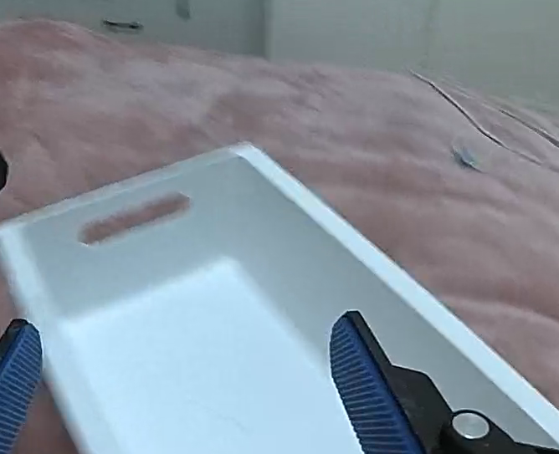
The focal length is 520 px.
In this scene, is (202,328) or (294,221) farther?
(202,328)

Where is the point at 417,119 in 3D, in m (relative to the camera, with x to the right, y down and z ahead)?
(0.170, -0.126, 0.596)

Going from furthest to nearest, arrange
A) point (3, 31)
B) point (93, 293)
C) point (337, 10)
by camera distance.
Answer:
1. point (337, 10)
2. point (3, 31)
3. point (93, 293)

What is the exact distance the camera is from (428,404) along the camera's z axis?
0.087 metres

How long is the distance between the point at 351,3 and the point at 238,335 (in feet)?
3.260

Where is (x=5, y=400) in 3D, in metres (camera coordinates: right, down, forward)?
(-0.049, 0.033, 0.081)

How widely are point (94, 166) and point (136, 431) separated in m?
0.273

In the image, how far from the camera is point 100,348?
12.97 inches

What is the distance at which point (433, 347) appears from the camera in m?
0.250

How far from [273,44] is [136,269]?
0.977 metres

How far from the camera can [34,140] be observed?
0.471m

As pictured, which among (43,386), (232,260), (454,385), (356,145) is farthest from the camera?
(356,145)

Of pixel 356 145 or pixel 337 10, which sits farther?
pixel 337 10

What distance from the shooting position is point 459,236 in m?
0.433

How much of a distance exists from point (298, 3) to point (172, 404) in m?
1.053

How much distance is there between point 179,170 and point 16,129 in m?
0.273

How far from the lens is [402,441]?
0.260 ft

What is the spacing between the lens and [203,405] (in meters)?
0.307

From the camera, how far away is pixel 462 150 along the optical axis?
539mm

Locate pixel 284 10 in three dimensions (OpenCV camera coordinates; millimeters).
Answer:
(26, -512, 1151)

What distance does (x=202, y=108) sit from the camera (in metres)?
0.584

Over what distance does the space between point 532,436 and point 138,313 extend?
10.65 inches
